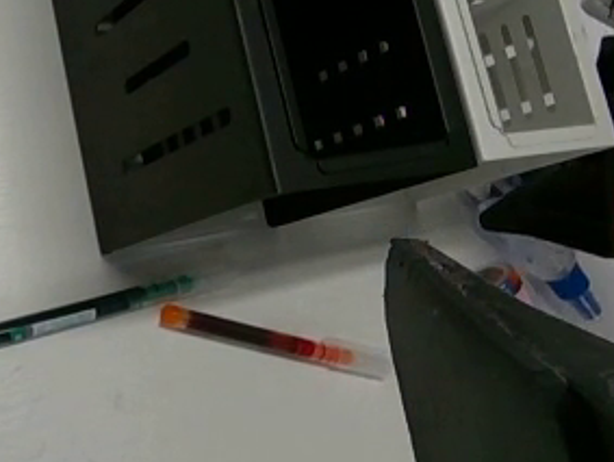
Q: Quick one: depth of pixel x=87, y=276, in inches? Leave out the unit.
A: 14.7
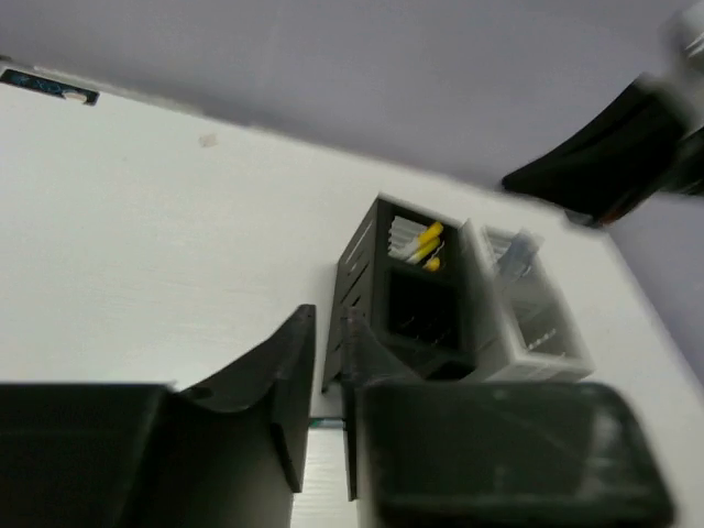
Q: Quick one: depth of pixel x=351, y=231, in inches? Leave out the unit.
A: 24.9
